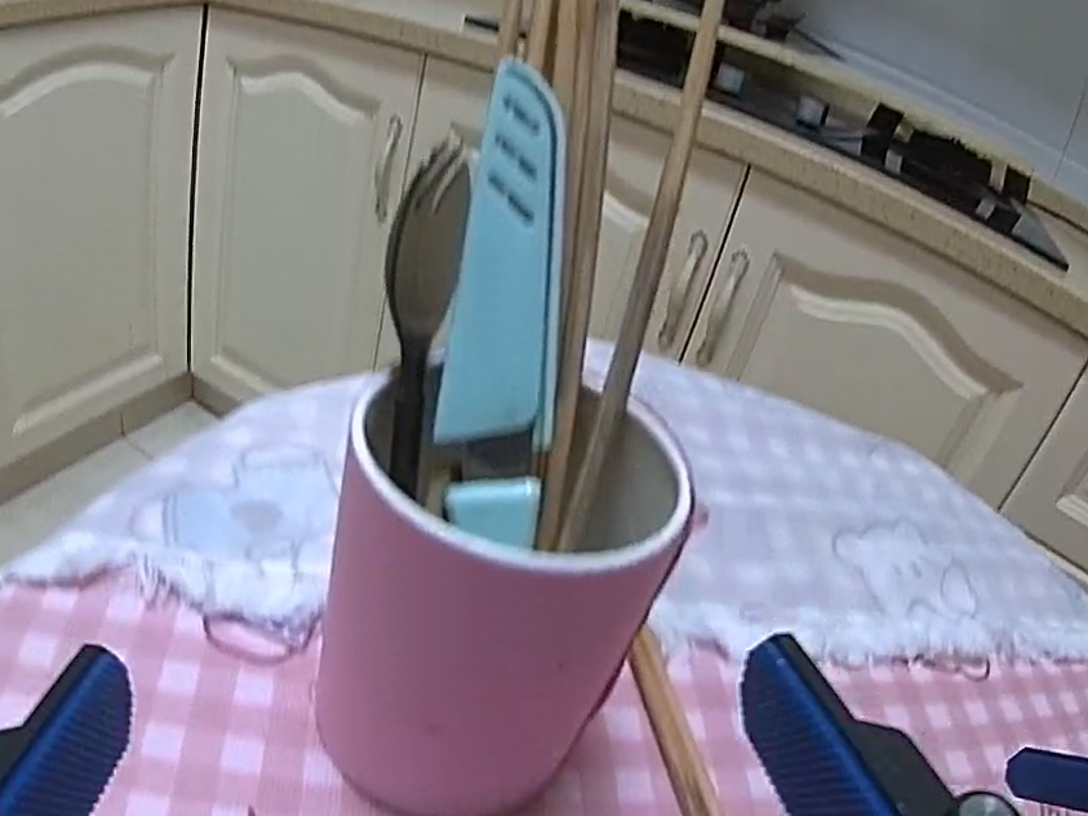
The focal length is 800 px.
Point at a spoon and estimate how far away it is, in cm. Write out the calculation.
Position in the image: (422, 262)
Edge pixels: (389, 446), (443, 143)
Span in pixels = sqrt((443 - 389)^2 + (446 - 143)^2) = 308 px
True span ≈ 7.5 cm
Distance from the camera = focal length * true span / span in pixels = 800 * 7.5 / 308 = 19.5 cm
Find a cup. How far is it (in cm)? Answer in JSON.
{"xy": [465, 659], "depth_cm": 16.3}
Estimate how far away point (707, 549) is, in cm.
32.0
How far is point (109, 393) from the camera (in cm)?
127.3
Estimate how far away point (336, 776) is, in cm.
21.6
